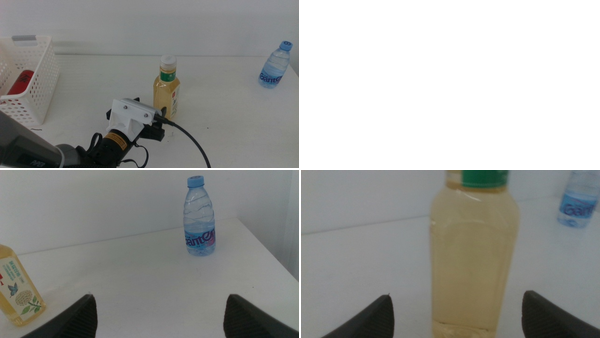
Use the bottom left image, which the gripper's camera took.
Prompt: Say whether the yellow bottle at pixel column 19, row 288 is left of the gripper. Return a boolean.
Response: True

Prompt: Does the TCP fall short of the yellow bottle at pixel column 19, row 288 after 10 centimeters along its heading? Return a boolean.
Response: True

